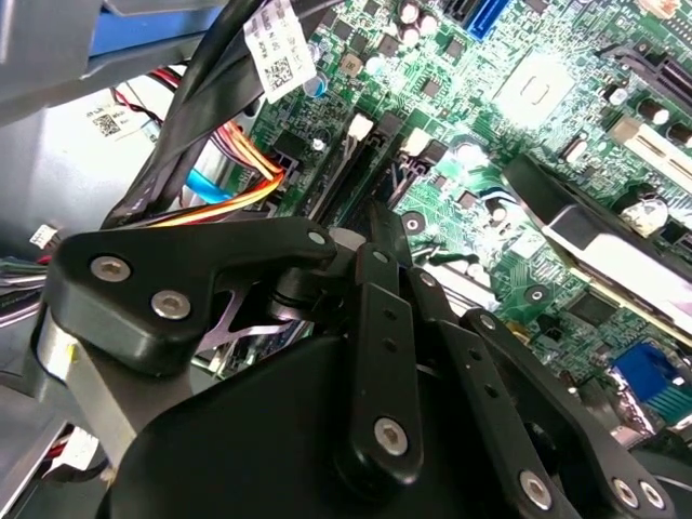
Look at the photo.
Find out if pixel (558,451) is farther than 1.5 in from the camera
yes
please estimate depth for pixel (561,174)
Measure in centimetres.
17.9 cm from the camera.
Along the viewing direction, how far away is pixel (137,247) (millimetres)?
Looks like 80 mm.
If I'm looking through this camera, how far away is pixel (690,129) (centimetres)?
Maybe 16.1 cm.
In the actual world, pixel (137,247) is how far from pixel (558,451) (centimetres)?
approx 9.7 cm
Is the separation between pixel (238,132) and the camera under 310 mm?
yes
